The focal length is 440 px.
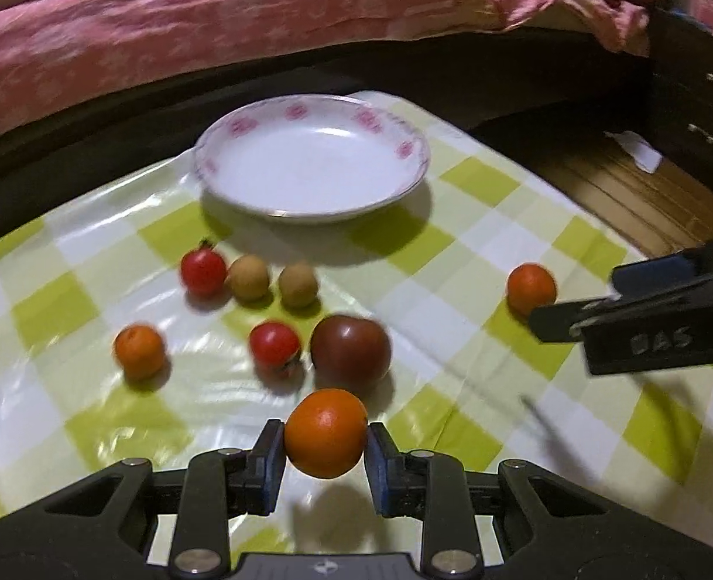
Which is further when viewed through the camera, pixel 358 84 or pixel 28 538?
pixel 358 84

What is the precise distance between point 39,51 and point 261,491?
0.355 meters

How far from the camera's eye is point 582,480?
0.195m

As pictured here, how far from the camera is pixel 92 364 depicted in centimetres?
21.6

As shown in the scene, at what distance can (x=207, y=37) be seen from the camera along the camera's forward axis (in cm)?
32.5

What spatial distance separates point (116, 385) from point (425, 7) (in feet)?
1.717

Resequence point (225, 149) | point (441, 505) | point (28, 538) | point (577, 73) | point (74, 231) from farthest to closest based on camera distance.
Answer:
1. point (577, 73)
2. point (225, 149)
3. point (74, 231)
4. point (441, 505)
5. point (28, 538)

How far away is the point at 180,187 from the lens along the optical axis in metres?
0.329

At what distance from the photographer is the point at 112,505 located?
6.6cm

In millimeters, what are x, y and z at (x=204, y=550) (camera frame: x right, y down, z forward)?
(-25, 42, 59)

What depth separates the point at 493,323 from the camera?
264 millimetres

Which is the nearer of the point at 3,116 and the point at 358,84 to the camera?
the point at 3,116

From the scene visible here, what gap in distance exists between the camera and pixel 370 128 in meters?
0.378

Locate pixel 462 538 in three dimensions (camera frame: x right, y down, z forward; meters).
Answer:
(0.019, 0.042, 0.065)

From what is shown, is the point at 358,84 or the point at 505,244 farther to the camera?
the point at 358,84

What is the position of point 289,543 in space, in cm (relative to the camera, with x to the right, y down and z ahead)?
(-2.8, 11.1, 16.6)

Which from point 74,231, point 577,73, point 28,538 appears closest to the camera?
point 28,538

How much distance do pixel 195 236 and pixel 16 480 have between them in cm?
20.3

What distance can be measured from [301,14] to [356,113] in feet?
0.411

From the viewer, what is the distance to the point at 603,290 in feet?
0.951

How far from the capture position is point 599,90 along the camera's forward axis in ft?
3.146

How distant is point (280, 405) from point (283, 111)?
0.921ft

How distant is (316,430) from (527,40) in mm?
762
